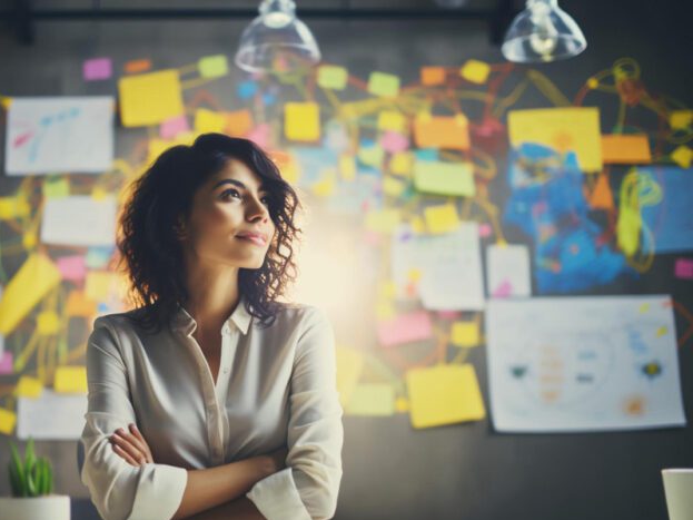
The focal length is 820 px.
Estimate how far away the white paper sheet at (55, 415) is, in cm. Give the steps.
Endpoints: (16, 415), (85, 415)
Physical size ≈ 23.4 cm
Size in pixels = 85 - 16 = 69 px
Depth = focal length * physical size / size in pixels = 820 * 23.4 / 69 = 278.1 cm
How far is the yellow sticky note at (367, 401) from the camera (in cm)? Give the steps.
Endpoints: (344, 405), (395, 405)
Physical size ≈ 17.4 cm
Size in pixels = 395 - 344 = 51 px
Depth = focal length * physical size / size in pixels = 820 * 17.4 / 51 = 279.8 cm
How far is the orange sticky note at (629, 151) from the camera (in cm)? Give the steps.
Endpoints: (601, 149), (650, 149)
Physical size ≈ 17.3 cm
Size in pixels = 650 - 601 = 49 px
Depth = focal length * physical size / size in pixels = 820 * 17.3 / 49 = 289.5 cm
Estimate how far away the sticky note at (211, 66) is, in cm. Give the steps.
Endpoints: (196, 66), (228, 66)
Physical size ≈ 11.5 cm
Size in pixels = 228 - 196 = 32 px
Depth = focal length * physical size / size in pixels = 820 * 11.5 / 32 = 294.7 cm
